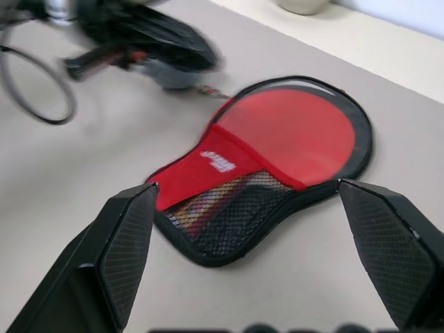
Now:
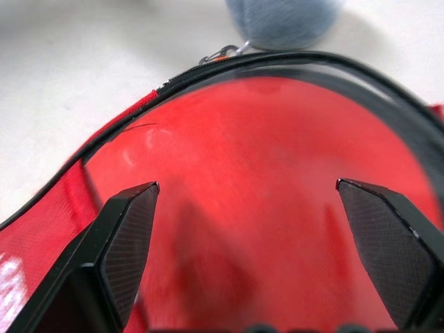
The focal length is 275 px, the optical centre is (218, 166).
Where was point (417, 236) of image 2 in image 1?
on the gripper
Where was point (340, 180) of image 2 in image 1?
on the gripper
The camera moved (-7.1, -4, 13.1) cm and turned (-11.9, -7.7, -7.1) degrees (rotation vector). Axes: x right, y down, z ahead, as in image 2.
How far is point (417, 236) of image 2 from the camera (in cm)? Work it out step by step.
Match in image 1: it moves with the camera, so can't triangulate
Depth by eye ≈ 6.4 cm
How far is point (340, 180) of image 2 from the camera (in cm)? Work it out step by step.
Match in image 1: it moves with the camera, so can't triangulate
Depth by eye ≈ 10.3 cm
